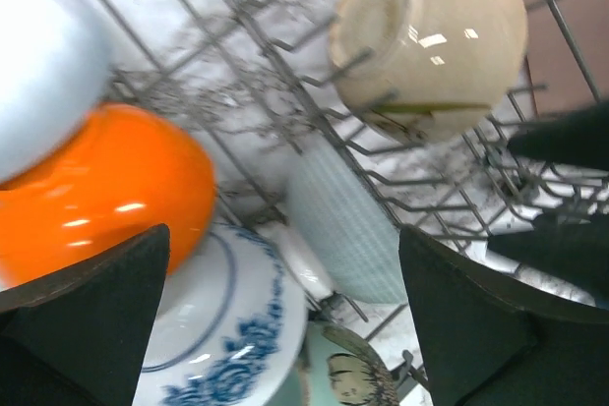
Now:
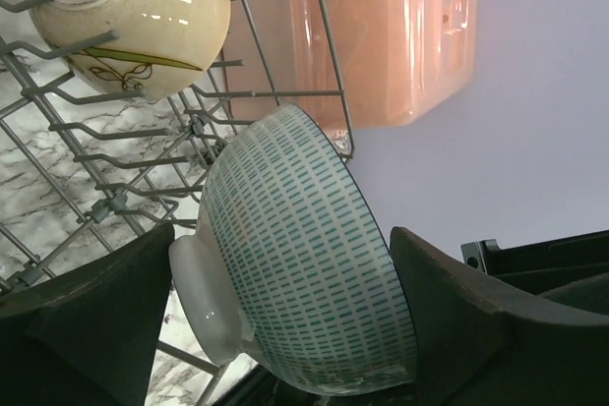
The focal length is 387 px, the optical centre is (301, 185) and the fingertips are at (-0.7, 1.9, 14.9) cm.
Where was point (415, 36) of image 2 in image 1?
out of view
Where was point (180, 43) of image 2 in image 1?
[464, 83]
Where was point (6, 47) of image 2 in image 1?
[319, 112]
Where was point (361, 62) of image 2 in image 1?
out of view
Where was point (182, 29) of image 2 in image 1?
[466, 67]
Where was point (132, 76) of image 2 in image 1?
[414, 126]
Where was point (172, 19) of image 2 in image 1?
[454, 61]
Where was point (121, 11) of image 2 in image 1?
[401, 67]
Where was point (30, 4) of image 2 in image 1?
[331, 80]
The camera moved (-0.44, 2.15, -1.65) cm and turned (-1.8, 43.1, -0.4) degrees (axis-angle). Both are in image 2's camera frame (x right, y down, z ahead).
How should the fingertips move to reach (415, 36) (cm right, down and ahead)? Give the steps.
In image 1: out of view, so can't triangulate
Depth ≈ 34.2 cm
Right of the camera ≈ 10.2 cm
Down from the camera ≈ -13.3 cm
From the fingertips = (right, down, depth) - fingertips = (10.2, -13.3, 34.2) - (-0.7, 1.9, 14.9) = (10.9, -15.2, 19.3) cm
Is that point where the fingertips would close? no
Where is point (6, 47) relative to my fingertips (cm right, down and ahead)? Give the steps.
In image 1: (319, 112)
Lens distortion: small, but the parallax is too slight for a reliable depth
Depth ≈ 23.6 cm
Right of the camera ≈ -18.3 cm
Down from the camera ≈ -8.5 cm
From the fingertips = (right, down, depth) - fingertips = (-18.3, -8.5, 23.6) - (-0.7, 1.9, 14.9) = (-17.6, -10.4, 8.7) cm
Is that point where the fingertips would close? no
